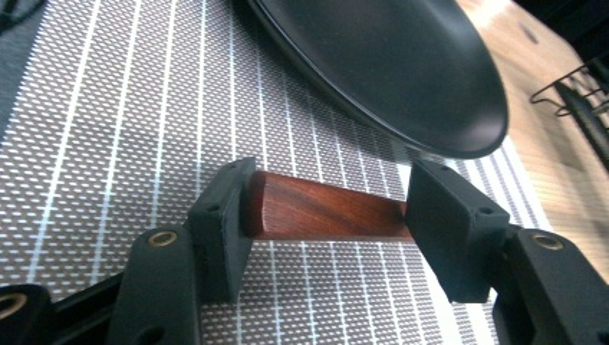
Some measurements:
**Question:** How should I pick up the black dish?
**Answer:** Grip it gently by the rim and keep it level so it doesn't slip or tip.

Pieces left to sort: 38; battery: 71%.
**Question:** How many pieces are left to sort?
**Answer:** There are 38 pieces left to sort.

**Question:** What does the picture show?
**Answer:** A black gripper holds a reddish-brown wooden piece over a striped woven mat, with a black dish beside it and a wooden surface and black wire item at the right.

**Question:** Give the depth of the point seen at (x=322, y=213) relative to the camera. No need to be exact.
**Answer:** ~9 centimetres

